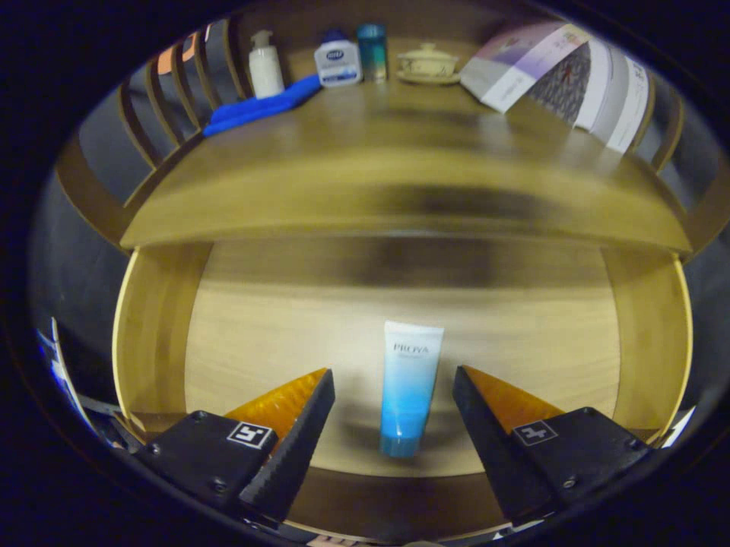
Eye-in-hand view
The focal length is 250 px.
The range from the camera to the countertop near <389, 152> is 0.127 m.
Straight-line distance, the countertop near <389, 152> to pixel <200, 327>: 0.272 m.
In this photo, of pixel <521, 219> and pixel <576, 346>, the more distant one is pixel <576, 346>.
